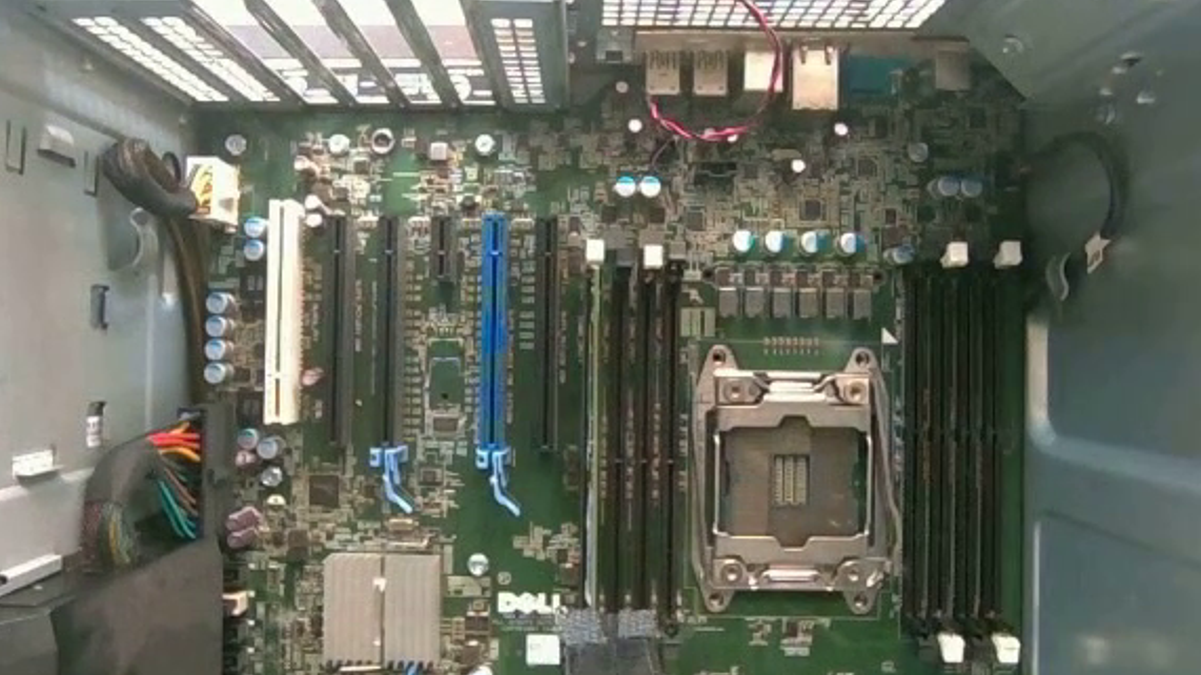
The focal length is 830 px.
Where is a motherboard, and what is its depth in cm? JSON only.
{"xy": [577, 377], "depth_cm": 32.8}
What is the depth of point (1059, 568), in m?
0.300
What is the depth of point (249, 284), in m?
0.329
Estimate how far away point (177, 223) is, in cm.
31.3
